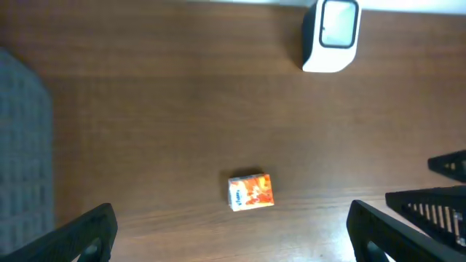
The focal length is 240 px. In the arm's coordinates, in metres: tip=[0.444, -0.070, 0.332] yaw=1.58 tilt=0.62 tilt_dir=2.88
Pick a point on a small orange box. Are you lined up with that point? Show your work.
Small orange box: pixel (250, 188)
Spot straight below the gripper: (198, 175)
Gap right in the picture ~ 0.089 m
Gap up in the picture ~ -0.021 m
Picture right, in the arm's axes = (cos(yaw), sin(yaw)) = (cos(1.58), sin(1.58)) = (-0.009, 1.000)
Picture up, in the arm's axes = (-sin(yaw), cos(yaw)) = (-1.000, -0.009)
Move = gap right * picture right + gap up * picture up = 0.089 * (-0.009, 1.000) + (-0.021) * (-1.000, -0.009) = (0.020, 0.089) m
Target = tip + move = (0.444, -0.070) + (0.020, 0.089) = (0.464, 0.019) m
Distance to move = sqrt(0.020**2 + 0.089**2) = 0.091 m
Lined up (within 0.02 m)? 0.091 >= 0.02, so no
